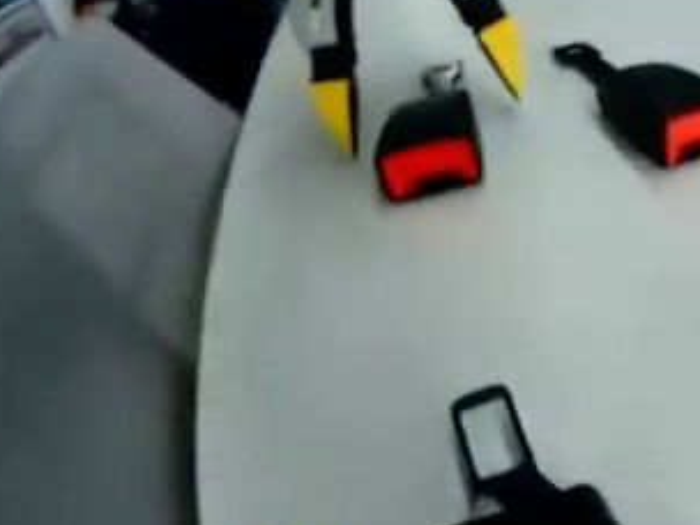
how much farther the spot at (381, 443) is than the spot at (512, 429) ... 0.9 inches
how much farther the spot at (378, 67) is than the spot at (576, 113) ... 5.8 inches
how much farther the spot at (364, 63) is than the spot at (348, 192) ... 5.4 inches
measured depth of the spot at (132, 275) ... 10.7 inches
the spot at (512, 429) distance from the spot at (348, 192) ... 6.7 inches
